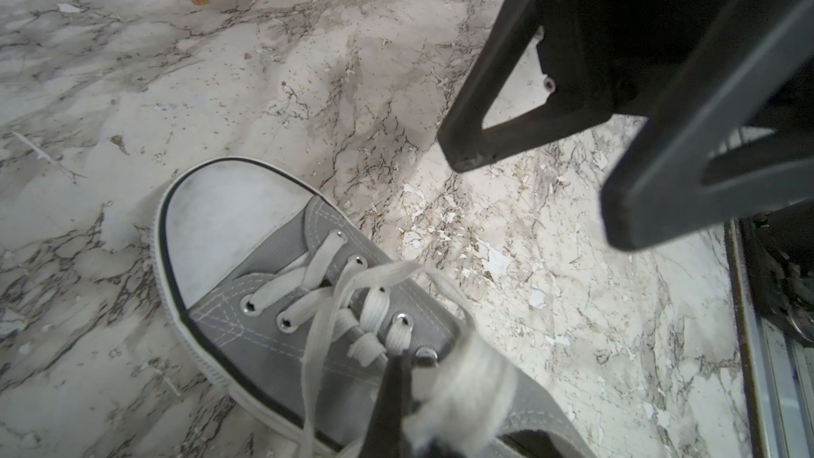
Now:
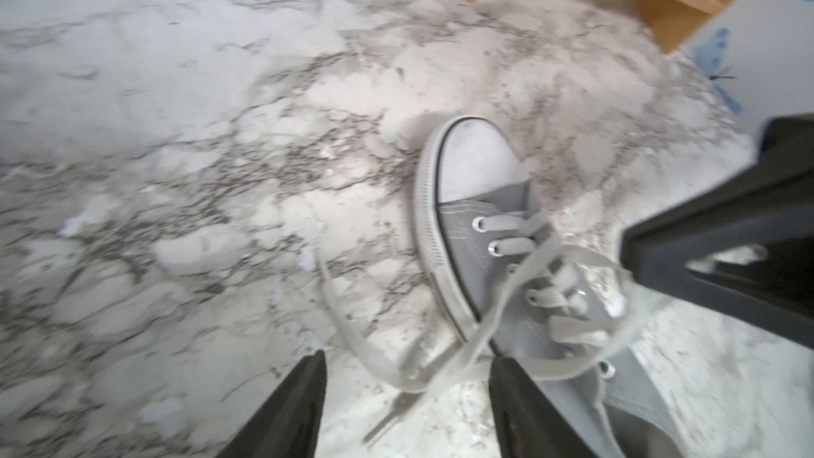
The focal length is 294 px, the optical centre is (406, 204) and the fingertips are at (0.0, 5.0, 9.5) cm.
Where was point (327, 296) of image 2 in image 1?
out of view
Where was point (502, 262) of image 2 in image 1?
[302, 336]
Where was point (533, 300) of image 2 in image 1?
[357, 361]
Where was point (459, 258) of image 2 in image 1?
[244, 365]
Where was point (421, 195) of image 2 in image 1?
[165, 309]
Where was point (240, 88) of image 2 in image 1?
out of view
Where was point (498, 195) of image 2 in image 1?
[263, 253]
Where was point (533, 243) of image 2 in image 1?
[324, 292]
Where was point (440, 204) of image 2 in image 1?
[188, 312]
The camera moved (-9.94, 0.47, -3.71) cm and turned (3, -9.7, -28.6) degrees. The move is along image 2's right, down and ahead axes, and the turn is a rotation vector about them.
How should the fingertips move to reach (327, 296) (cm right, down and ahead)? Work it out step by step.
Same point in image 1: out of view, so can't triangulate
Depth ≈ 16.1 cm
Right of the camera ≈ -4.4 cm
Down from the camera ≈ 4.7 cm
Offset = (right, down, depth) - fingertips = (-4.4, 4.7, 16.1) - (0.0, 5.0, 9.5) = (-4.4, -0.3, 6.6) cm
Would closing now pinch that exact spot? no
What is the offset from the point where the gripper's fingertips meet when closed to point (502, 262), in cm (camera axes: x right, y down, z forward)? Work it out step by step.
Same point in image 1: (302, 336)
Lens distortion: small
Without the rotation = (302, 336) rotated by (-3, 9.7, 28.6) degrees = (301, 294)
Shift in x = 301 - 502 = -201 px
Pixels from centre = 301 - 406 = -105 px
Depth = (focal length · move right - pixels from centre · move ahead) / shift = (294 · (-9.94) - (-105) · (-3.71)) / (-201) = (-2922.36 - 389.55) / (-201) = -3311.91 / (-201) = 16.5 cm
Right of the camera ≈ 5.4 cm
Down from the camera ≈ 3.1 cm
Offset = (right, down, depth) - fingertips = (5.4, 3.1, 16.5) - (0.0, 5.0, 9.5) = (5.4, -1.9, 7.0) cm
Would closing now pinch that exact spot? no
